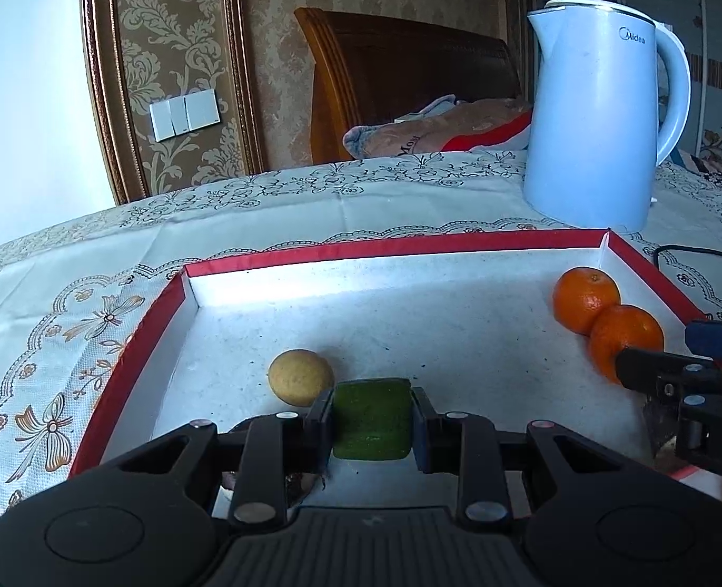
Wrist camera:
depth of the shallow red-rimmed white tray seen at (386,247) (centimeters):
26
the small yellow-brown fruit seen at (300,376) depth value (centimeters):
18
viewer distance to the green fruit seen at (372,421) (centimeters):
13
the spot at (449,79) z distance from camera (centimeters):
154
